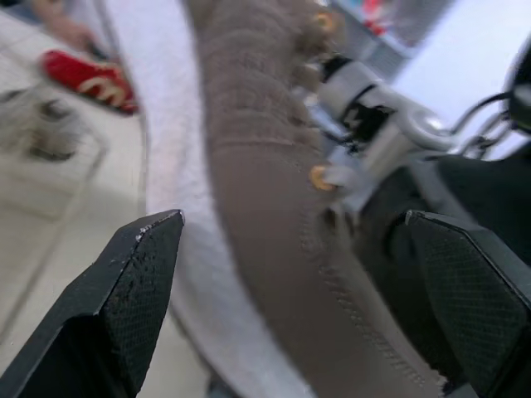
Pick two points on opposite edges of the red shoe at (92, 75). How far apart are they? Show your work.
True span ≈ 5.9 cm
Edge pixels: (84, 96), (97, 63)
Apparent span = √((97 - 84)² + (96 - 63)²) = 35 px
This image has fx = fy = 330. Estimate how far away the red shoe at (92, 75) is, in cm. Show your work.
Depth = focal length × true span / apparent span = 330 × 5.9 / 35 = 55.6 cm
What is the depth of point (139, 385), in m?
0.068
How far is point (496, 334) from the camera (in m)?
0.065
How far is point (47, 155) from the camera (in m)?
0.411
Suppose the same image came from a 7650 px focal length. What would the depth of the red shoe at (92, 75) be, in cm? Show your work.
Depth = focal length × true span / apparent span = 7650 × 5.9 / 35 = 1289.6 cm
